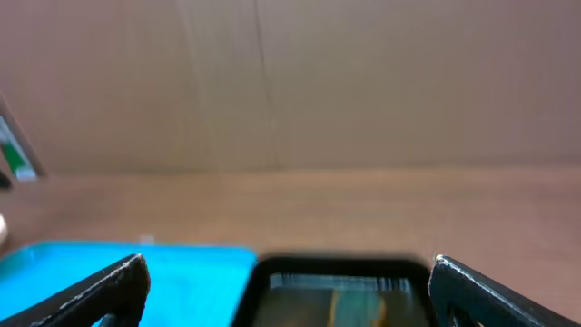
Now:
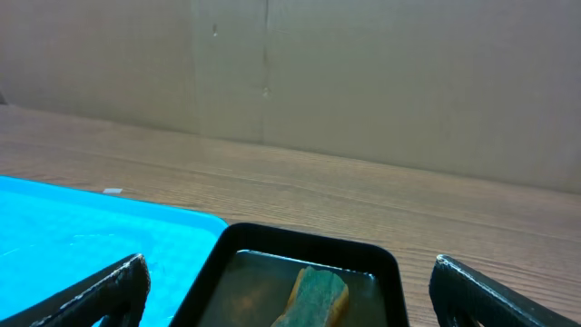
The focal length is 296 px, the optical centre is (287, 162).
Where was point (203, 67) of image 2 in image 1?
[212, 104]
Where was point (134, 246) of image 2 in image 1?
[173, 292]
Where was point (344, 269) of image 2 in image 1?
[379, 288]
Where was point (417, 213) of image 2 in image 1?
[447, 212]
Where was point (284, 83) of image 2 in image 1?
[291, 104]
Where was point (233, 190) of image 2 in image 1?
[258, 219]
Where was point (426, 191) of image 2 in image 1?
[453, 187]
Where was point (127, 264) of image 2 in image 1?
on the gripper
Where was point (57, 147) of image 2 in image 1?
[92, 204]
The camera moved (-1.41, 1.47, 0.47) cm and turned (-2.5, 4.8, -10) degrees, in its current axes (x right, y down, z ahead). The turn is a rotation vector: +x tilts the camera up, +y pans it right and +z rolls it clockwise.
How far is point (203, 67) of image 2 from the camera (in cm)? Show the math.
In image 1: (212, 104)
Lens distortion: small
Corrected for the turn = (212, 104) rotated by (2.5, -4.8, 10) degrees = (197, 74)
Parallax in y = 74 - 67 = 7 px, too small to triangulate
Depth by eye ≈ 61.1 cm
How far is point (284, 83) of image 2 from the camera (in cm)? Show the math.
In image 1: (291, 104)
Lens distortion: small
Corrected for the turn = (291, 104) rotated by (2.5, -4.8, 10) degrees = (277, 90)
Parallax in x = 277 - 284 = -7 px, too small to triangulate
Depth by eye ≈ 59.4 cm
